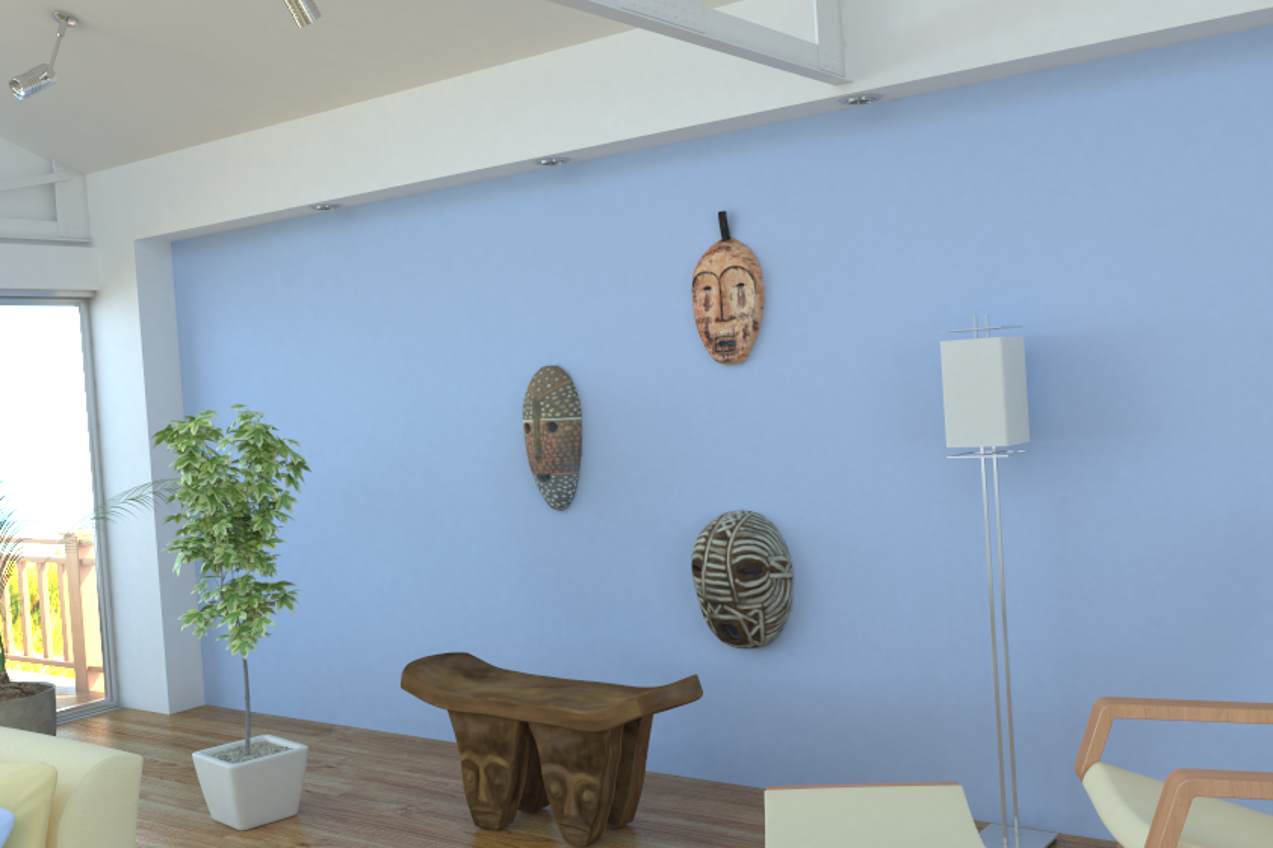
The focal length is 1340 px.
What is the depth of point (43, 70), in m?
4.850
